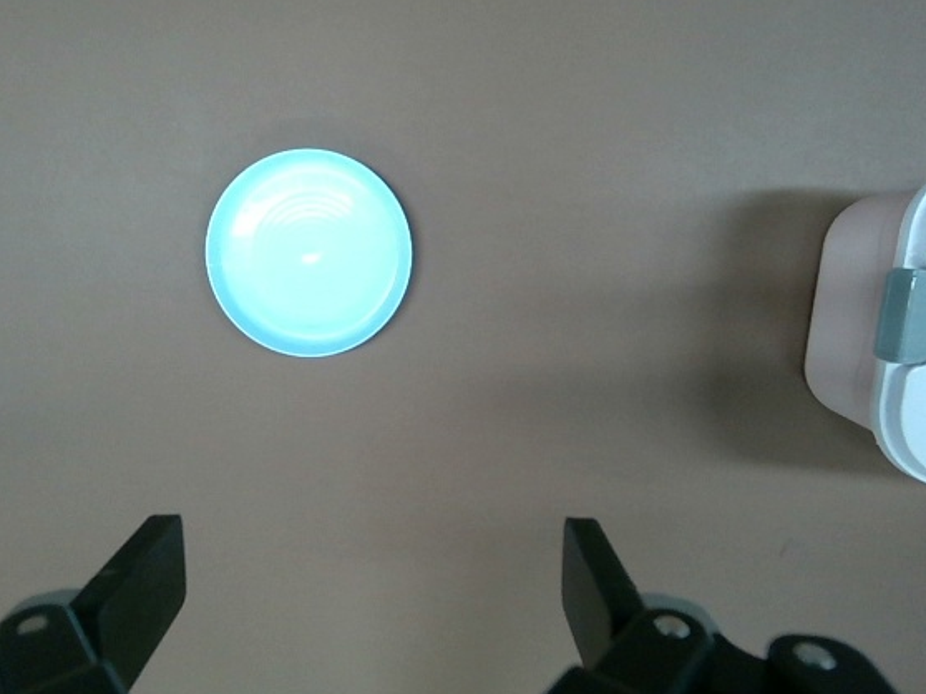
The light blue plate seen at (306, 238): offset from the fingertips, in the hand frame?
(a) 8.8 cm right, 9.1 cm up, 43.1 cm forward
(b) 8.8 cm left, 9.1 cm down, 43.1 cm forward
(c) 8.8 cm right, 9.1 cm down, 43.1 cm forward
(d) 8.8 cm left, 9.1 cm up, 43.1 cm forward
d
